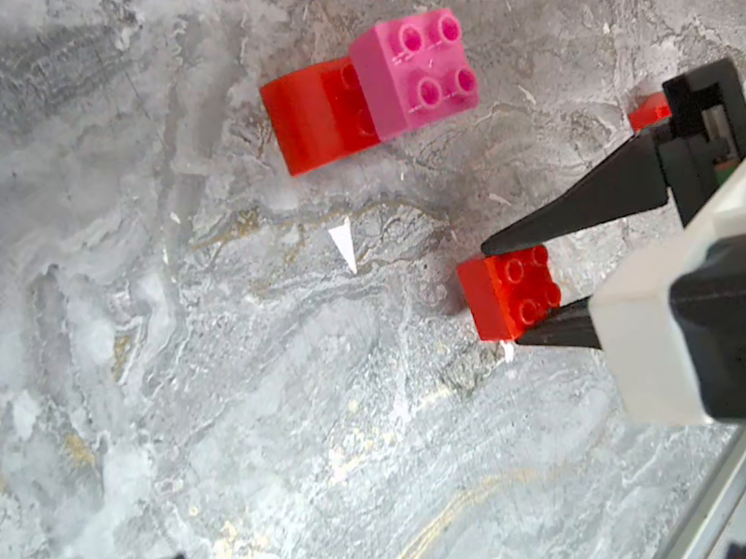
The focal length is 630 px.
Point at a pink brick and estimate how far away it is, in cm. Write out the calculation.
Position in the image: (421, 83)
Edge pixels: (363, 88), (464, 53)
Span in pixels = √((464 − 363)² + (88 − 53)²) = 107 px
True span ≈ 3.5 cm
Depth = focal length × true span ÷ span in pixels = 630 × 3.5 ÷ 107 = 20.6 cm
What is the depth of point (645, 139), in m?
0.214
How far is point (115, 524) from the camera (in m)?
0.183
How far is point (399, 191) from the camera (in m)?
0.256
